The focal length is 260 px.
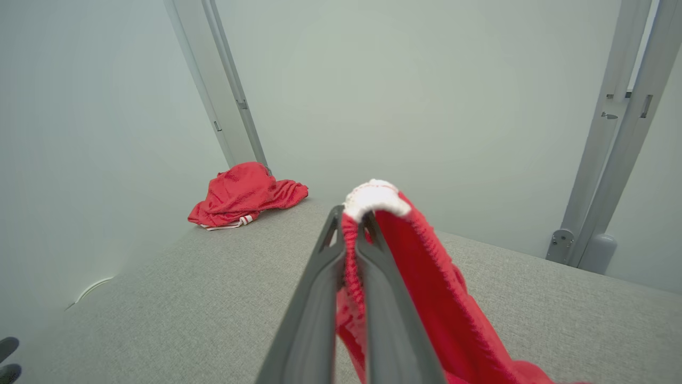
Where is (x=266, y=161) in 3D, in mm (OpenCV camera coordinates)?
(-299, -119, 1051)

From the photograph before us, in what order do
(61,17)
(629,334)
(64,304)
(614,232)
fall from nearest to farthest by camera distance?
1. (629,334)
2. (614,232)
3. (61,17)
4. (64,304)

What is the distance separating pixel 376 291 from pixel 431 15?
0.569 meters

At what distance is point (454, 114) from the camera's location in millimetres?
542

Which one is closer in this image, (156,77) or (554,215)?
(554,215)

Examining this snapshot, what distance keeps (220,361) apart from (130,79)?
78.3 cm

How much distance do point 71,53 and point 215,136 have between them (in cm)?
40.8

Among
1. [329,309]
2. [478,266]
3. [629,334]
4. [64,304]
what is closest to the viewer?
[329,309]

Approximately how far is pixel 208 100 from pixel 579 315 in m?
1.015

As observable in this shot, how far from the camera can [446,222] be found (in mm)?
678

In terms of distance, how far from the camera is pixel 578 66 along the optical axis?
0.394m

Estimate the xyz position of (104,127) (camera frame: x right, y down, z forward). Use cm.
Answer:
(-62.1, -16.7, 66.7)

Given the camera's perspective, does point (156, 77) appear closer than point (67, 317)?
No

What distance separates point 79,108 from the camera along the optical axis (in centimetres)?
61.7

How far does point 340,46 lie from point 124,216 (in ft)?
2.492

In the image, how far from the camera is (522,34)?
0.417 m

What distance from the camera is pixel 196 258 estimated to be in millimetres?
419

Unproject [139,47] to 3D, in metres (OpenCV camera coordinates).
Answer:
(-0.550, -0.395, 0.694)

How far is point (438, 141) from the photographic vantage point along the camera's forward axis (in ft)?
1.936

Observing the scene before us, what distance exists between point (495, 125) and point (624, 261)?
35.7 centimetres

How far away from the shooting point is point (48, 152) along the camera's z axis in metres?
0.584

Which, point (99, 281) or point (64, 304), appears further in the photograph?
point (99, 281)

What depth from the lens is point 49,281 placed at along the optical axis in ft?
2.023
